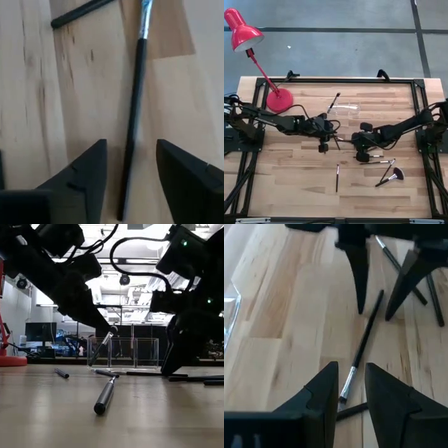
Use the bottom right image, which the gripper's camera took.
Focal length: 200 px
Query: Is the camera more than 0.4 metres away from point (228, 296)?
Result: No
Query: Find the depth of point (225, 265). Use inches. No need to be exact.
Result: The camera is 11 inches from point (225, 265).
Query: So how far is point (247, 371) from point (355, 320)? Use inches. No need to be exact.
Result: They're about 5 inches apart.
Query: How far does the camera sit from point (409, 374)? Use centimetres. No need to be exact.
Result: Around 19 centimetres.
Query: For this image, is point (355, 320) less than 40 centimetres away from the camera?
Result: Yes
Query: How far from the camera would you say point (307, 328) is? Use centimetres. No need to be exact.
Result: It's 22 centimetres away.
